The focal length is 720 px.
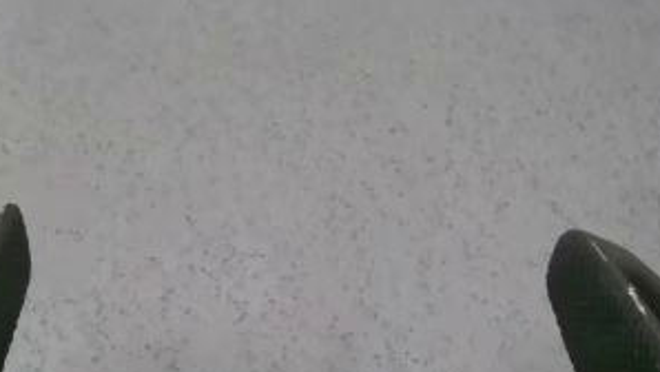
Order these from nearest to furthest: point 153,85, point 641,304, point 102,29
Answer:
point 641,304 < point 153,85 < point 102,29

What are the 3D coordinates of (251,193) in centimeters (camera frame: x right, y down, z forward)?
(-5.2, 0.5, 46.5)

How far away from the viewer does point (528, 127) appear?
0.54m

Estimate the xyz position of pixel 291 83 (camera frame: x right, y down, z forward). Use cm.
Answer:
(-3.0, -7.4, 54.2)

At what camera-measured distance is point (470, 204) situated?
48.4 centimetres

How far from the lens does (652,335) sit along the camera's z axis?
3.95 inches

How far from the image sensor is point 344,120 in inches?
20.57

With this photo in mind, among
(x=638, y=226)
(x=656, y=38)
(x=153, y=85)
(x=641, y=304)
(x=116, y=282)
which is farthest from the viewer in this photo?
(x=656, y=38)

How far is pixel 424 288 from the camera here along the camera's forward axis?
434 millimetres

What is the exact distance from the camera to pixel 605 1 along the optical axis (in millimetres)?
658

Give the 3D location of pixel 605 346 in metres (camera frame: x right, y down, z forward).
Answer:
(0.040, 0.024, 0.110)

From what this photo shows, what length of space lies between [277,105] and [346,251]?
135 millimetres

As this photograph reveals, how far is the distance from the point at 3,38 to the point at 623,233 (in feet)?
1.51

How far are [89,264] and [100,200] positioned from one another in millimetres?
51

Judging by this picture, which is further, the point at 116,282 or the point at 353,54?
the point at 353,54

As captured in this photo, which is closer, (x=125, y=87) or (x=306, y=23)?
(x=125, y=87)

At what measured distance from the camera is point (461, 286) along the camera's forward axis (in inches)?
17.29

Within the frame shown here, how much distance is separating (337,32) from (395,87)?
0.07m

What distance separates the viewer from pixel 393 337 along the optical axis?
0.41 metres

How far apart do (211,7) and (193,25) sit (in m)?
0.03

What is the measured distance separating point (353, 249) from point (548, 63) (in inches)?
9.72

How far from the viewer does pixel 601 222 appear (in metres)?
0.49

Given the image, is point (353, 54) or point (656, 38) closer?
point (353, 54)
